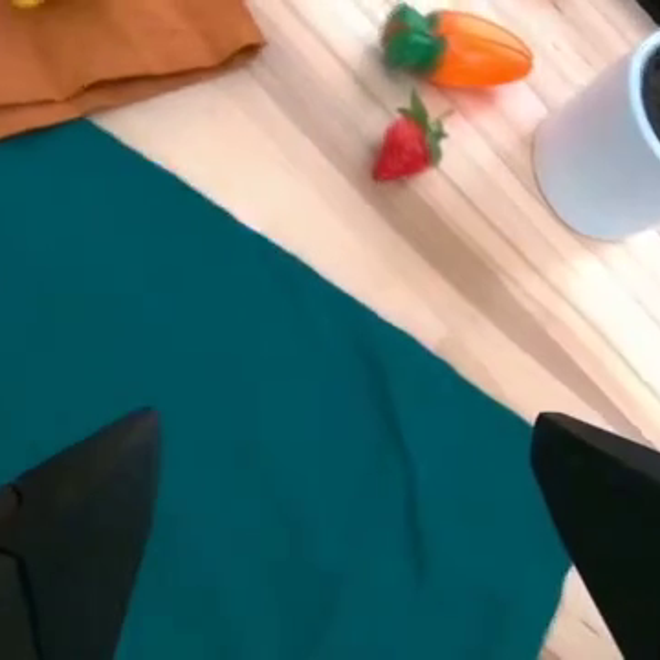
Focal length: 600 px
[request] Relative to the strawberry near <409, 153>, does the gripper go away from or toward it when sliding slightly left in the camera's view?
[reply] Away from
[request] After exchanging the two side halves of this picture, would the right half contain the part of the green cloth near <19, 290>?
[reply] Yes
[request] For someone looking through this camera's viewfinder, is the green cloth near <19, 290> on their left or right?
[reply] Left
